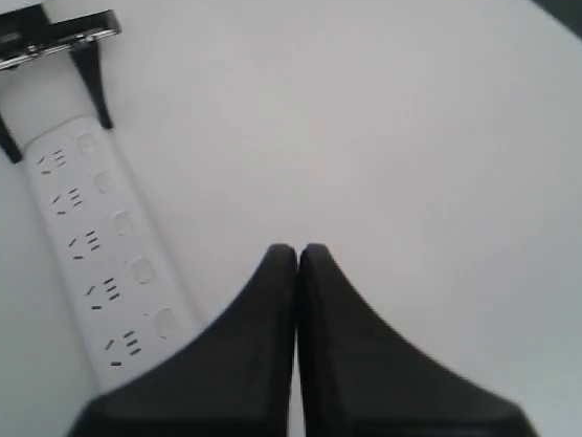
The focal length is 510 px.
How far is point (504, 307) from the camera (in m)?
0.355
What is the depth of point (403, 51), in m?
0.462
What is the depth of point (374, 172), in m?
0.413
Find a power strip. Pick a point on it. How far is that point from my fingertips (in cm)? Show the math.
Where the fingertips would meet: pixel (297, 307), depth ≈ 12.0 cm
Power strip: pixel (77, 238), depth ≈ 39.2 cm
Ahead = object depth − fingertip depth = 39.2 − 12.0 = 27.2 cm
Right of the fingertips ≈ -16.2 cm
Down from the fingertips ≈ 2.4 cm
Total distance = √(ahead² + right² + down²) = √(27.2² + (-16.2)² + 2.4²) = 31.7 cm
